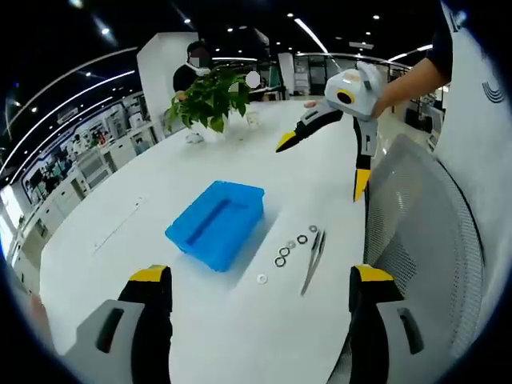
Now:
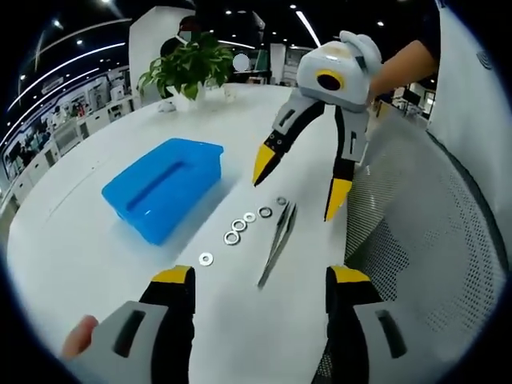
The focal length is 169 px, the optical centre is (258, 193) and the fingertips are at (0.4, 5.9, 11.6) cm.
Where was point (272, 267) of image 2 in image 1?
[309, 281]
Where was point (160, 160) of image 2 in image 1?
[209, 200]
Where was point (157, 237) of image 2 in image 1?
[221, 265]
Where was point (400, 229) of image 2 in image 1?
[409, 241]
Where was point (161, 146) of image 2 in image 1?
[208, 188]
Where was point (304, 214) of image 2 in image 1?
[331, 237]
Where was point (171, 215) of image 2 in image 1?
[232, 249]
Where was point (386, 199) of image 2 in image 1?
[397, 216]
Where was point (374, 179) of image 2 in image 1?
[387, 198]
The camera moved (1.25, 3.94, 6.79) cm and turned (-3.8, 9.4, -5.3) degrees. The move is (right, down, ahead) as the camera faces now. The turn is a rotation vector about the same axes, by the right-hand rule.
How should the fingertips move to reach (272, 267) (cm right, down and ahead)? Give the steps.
In image 1: (309, 281)
Lens distortion: too large to triangulate
Depth by eye ~ 16.4 cm
Right of the camera ~ 1.5 cm
Down from the camera ~ 7.7 cm
From the fingertips = (right, down, depth) - fingertips = (1.5, 7.7, 16.4) - (0.4, 5.9, 11.6) = (1.1, 1.8, 4.8) cm
Would the fingertips close on that exact spot? no
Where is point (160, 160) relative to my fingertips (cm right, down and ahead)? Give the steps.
In image 1: (209, 200)
Lens distortion: too large to triangulate
Depth by eye ~ 25.6 cm
Right of the camera ~ -17.2 cm
Down from the camera ~ -5.7 cm
From the fingertips = (right, down, depth) - fingertips = (-17.2, -5.7, 25.6) - (0.4, 5.9, 11.6) = (-17.6, -11.6, 14.0) cm
Would the fingertips close on that exact spot? no
